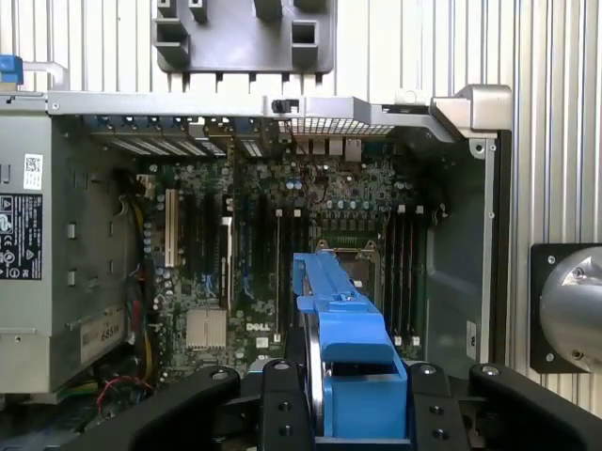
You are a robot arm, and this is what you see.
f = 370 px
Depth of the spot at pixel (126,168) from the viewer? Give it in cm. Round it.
38

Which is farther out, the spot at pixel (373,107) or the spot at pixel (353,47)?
spot at pixel (353,47)

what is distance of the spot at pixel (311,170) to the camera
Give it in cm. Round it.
41

